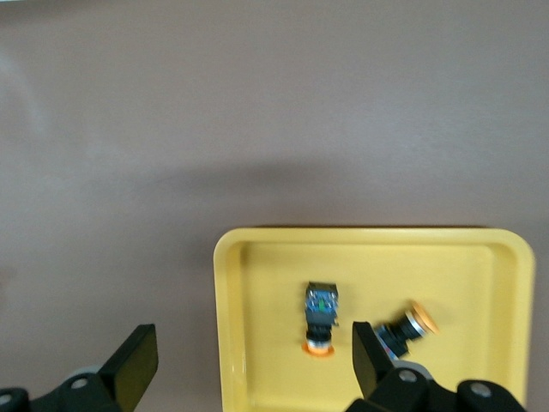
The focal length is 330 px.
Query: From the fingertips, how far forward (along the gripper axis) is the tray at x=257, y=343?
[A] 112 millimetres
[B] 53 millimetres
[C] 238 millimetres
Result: C
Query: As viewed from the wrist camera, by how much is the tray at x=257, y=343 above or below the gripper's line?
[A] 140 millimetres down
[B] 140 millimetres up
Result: A
